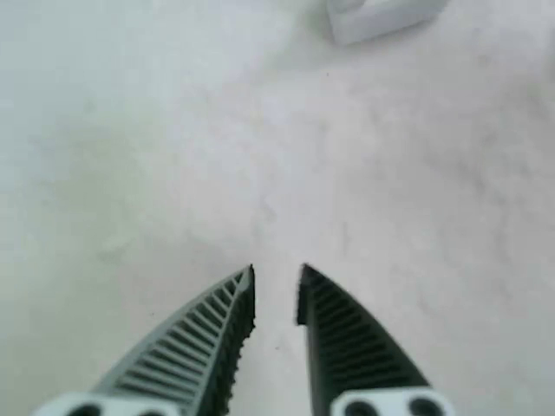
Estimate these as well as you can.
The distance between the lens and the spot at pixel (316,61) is 6.9 inches.
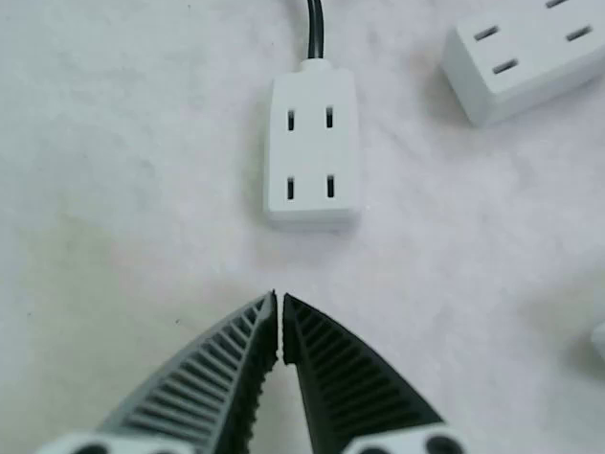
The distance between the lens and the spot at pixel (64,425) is 5.8 inches.
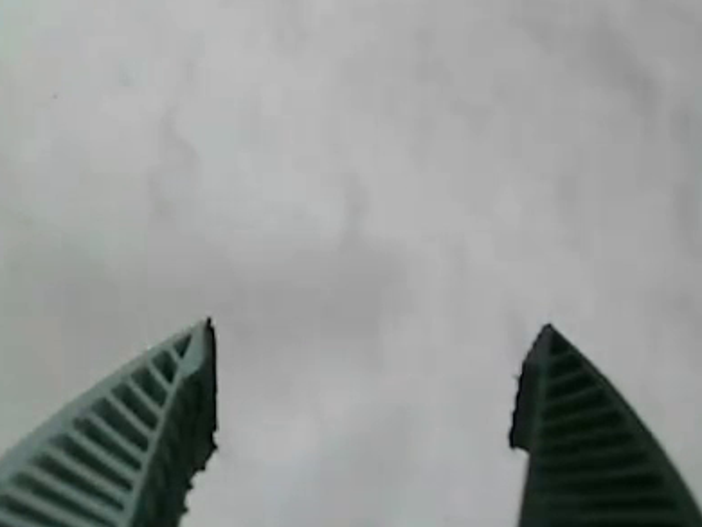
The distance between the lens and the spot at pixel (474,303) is 6.1 inches.
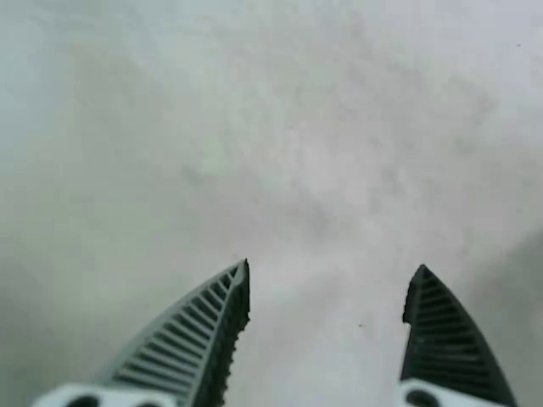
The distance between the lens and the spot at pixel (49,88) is 6.3 inches.
